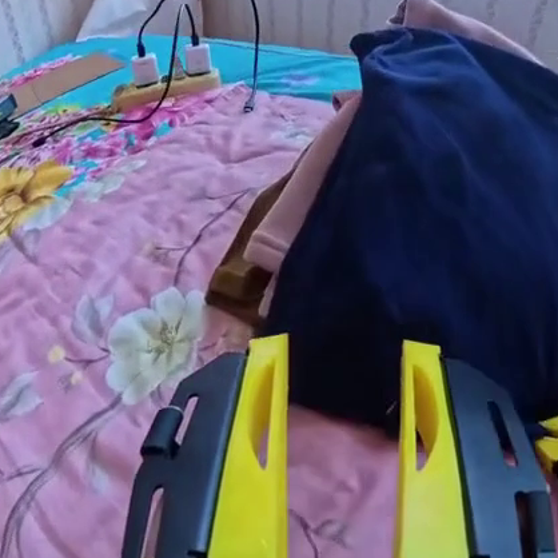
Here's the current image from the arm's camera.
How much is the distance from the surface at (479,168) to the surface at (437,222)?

Roughly 0.060 metres.

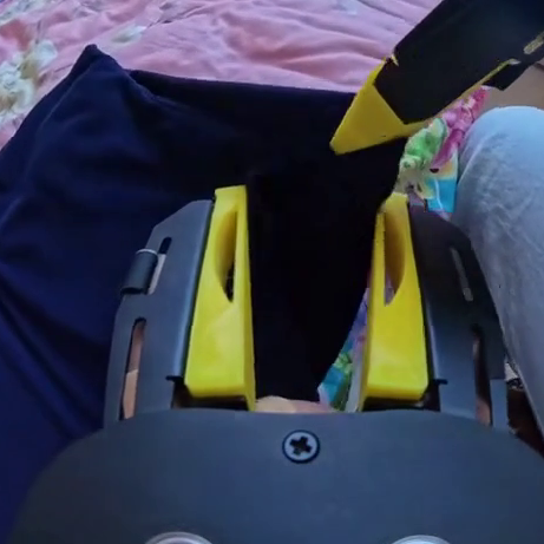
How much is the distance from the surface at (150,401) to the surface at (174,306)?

Roughly 0.024 metres.

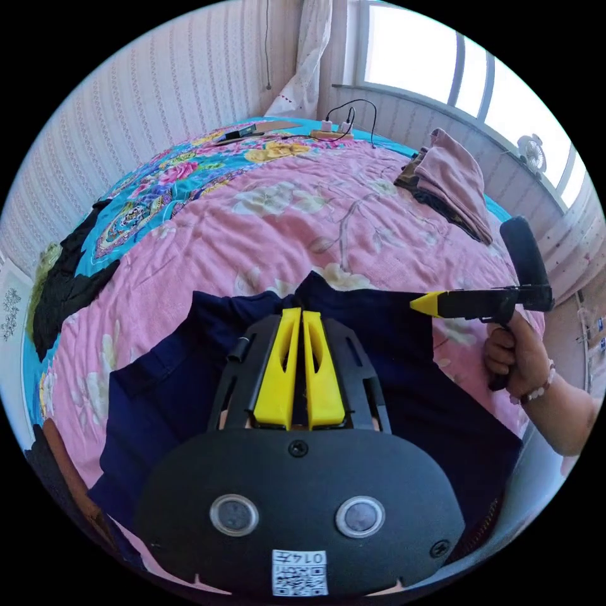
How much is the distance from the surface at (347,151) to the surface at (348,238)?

Roughly 0.521 metres.

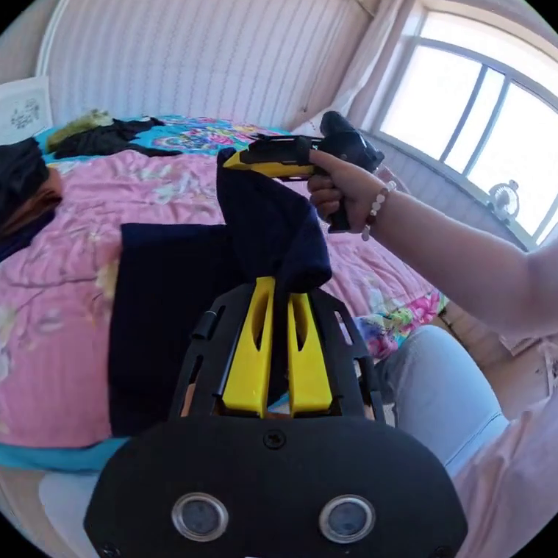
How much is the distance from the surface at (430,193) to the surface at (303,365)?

Roughly 2.012 metres.

